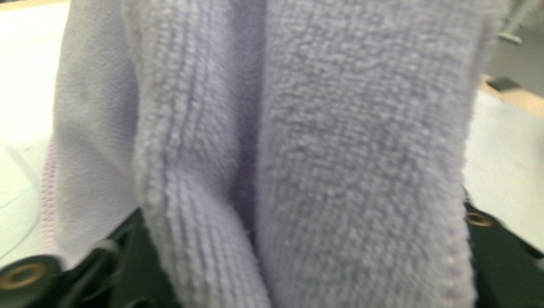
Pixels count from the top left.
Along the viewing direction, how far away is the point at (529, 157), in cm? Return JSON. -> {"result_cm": 21.6}
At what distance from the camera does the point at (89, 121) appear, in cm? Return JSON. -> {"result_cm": 9.8}
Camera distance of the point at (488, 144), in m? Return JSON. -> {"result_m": 0.219}
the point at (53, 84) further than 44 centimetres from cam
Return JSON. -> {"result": false}
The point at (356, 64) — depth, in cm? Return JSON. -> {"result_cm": 5.3}
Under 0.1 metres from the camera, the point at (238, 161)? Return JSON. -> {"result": true}
